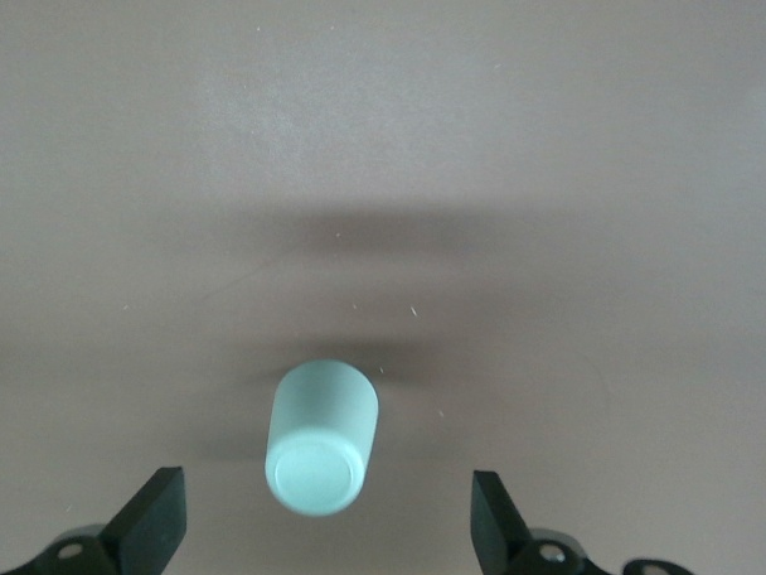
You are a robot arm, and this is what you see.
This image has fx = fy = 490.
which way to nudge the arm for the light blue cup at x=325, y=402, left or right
left
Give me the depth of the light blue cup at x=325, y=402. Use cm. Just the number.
29.4
